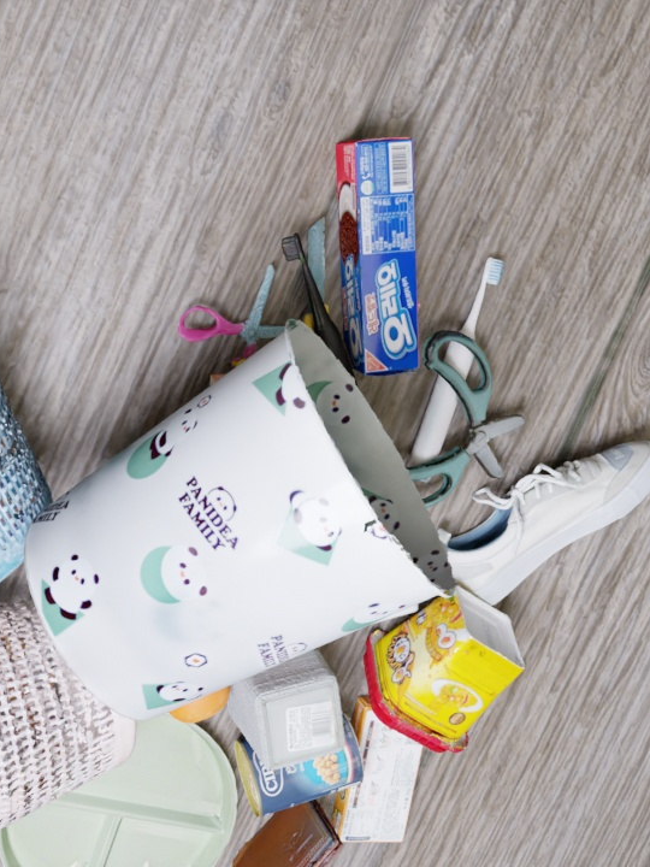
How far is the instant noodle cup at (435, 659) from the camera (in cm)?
105.5
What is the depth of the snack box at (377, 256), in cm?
98.8
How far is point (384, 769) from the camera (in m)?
1.118
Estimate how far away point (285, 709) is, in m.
0.985
